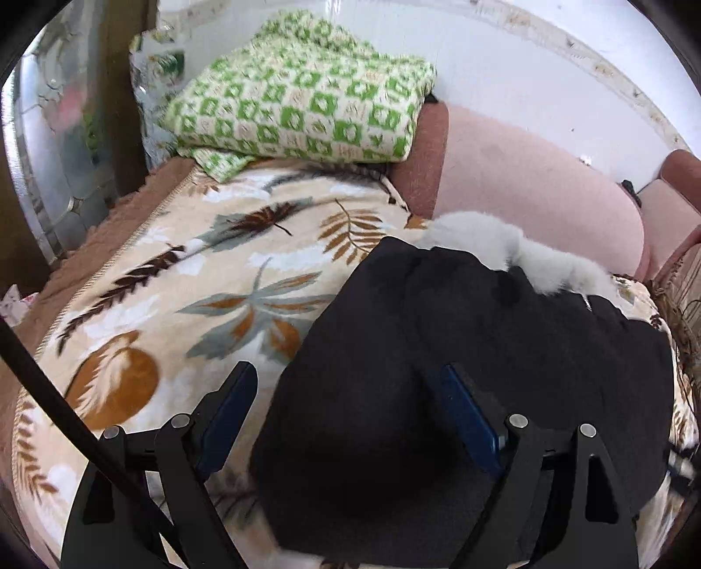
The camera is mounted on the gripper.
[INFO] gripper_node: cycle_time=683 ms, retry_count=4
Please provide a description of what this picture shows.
The picture shows a black cloth lying on a leaf-patterned cover, with a white fluffy item and pink upholstery behind it, a folded green and white checked fabric at the back, and dark gripper fingers in the foreground.
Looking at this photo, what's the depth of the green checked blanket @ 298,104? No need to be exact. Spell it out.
thirty-four centimetres
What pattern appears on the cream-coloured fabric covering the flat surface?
The cream-coloured fabric bears a print of large leaves in brown, orange and grey-green tones.
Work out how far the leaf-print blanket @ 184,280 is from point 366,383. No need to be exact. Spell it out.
twenty-six centimetres
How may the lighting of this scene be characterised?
Fairly bright and even indoor lighting.
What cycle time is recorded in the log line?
683 ms
